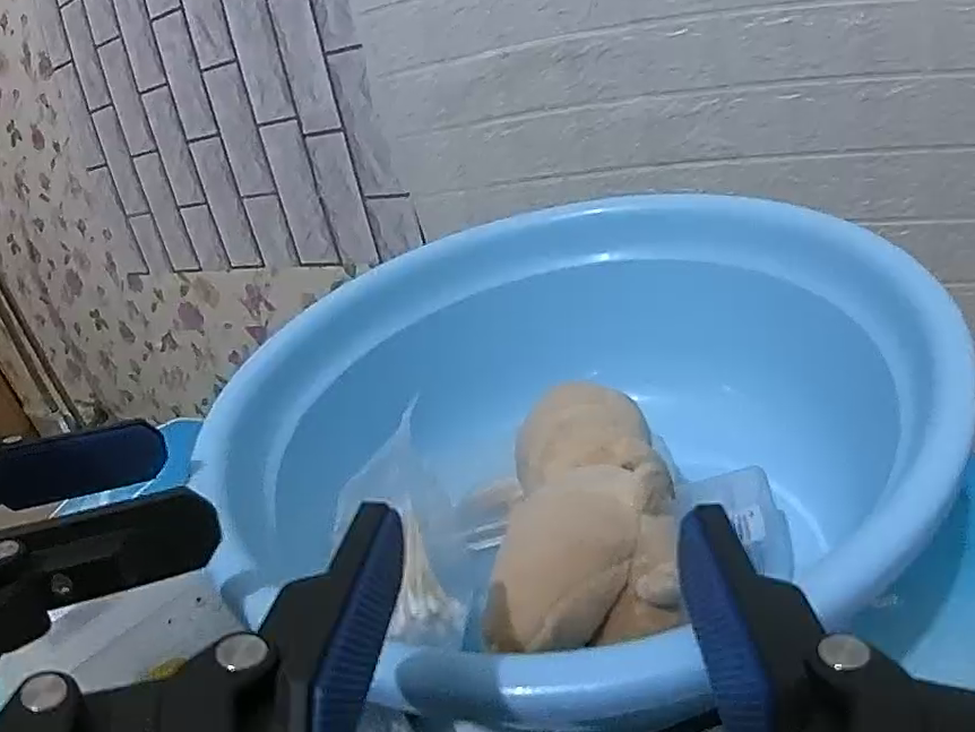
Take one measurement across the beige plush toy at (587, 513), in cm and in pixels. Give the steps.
True size ≈ 3.9 cm
Edges: (509, 521), (670, 506)
Apparent size = √((670 - 509)² + (521 - 506)²) = 162 px
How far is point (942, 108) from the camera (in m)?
0.56
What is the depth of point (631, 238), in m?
0.32
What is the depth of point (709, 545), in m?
0.10
